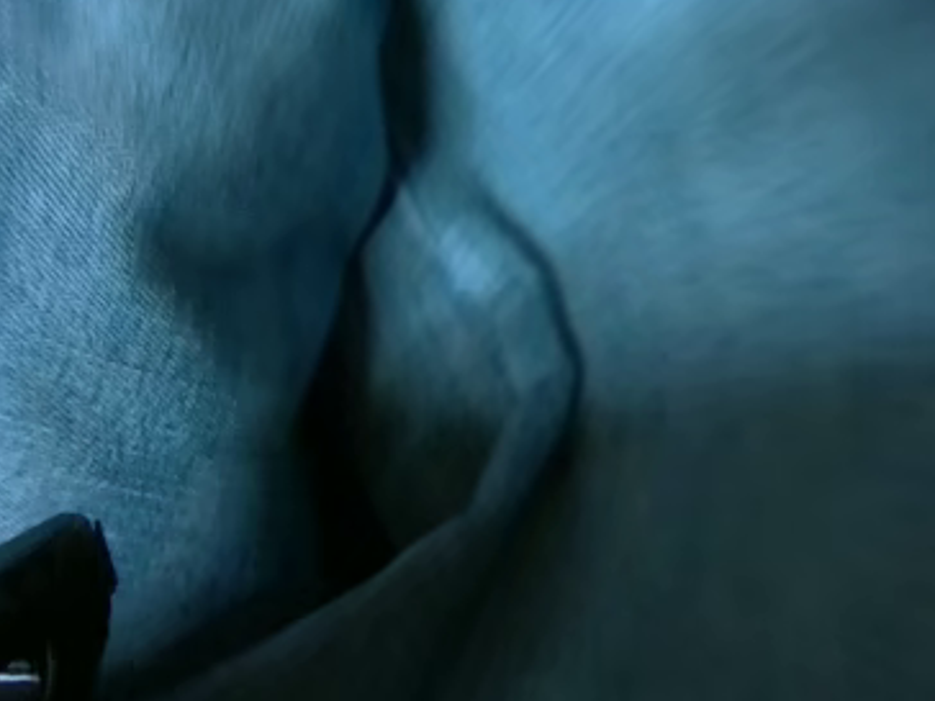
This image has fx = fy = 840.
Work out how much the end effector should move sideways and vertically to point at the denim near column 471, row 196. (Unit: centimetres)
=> 0.5 cm to the left, then 1.6 cm up
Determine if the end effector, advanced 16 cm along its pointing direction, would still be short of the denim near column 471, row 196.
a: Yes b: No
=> b
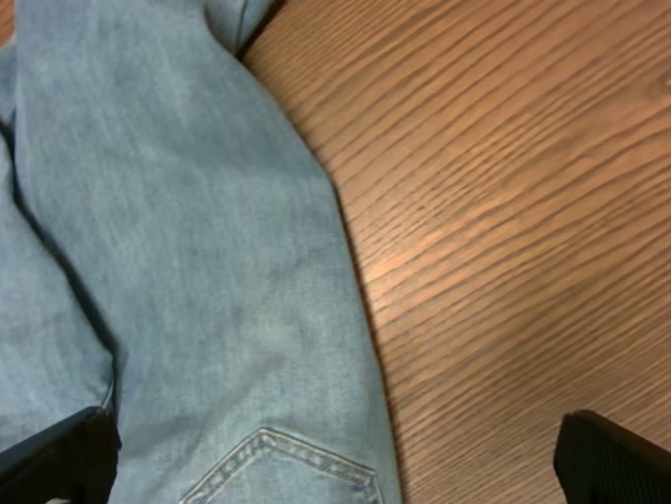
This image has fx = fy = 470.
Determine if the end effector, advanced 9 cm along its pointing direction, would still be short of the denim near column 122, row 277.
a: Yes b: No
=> a
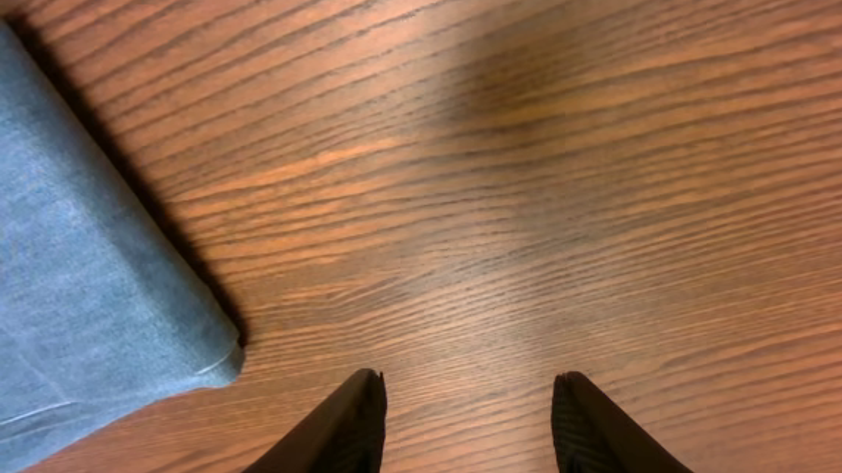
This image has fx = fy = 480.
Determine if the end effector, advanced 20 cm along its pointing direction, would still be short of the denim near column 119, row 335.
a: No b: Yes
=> a
